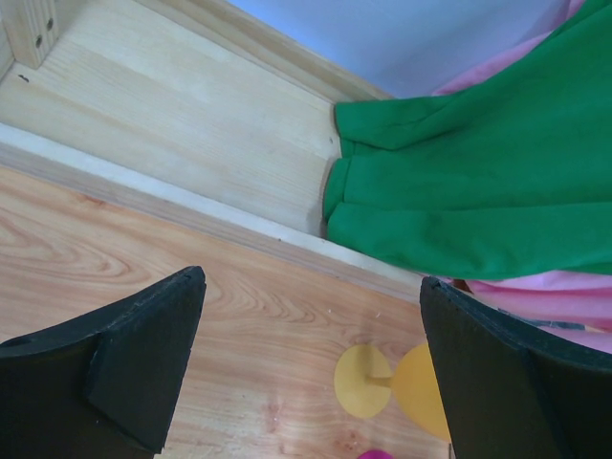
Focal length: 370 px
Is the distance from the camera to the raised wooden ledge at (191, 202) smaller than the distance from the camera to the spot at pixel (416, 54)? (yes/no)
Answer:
yes
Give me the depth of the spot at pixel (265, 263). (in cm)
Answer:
38.6 centimetres
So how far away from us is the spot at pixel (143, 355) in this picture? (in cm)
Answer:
9.9 centimetres
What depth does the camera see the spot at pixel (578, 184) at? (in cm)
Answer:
29.7 centimetres
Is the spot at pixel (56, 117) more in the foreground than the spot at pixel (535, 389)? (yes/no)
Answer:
no
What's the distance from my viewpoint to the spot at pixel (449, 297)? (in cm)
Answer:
11.8 centimetres
